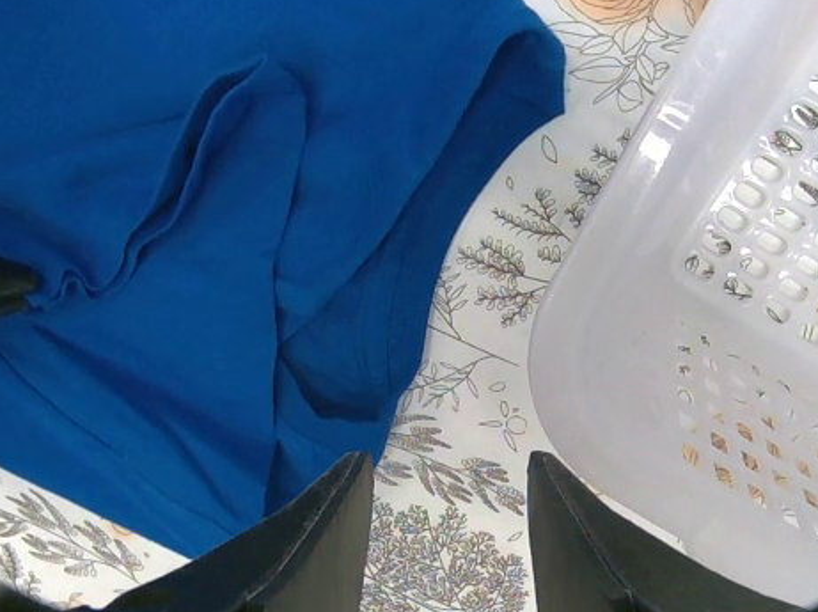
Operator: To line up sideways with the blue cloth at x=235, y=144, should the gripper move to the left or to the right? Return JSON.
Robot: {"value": "left"}
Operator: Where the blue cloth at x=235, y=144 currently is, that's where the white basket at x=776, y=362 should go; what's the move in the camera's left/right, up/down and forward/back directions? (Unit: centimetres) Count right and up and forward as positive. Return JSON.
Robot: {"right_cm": -18.9, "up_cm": 7.5, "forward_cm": -0.8}
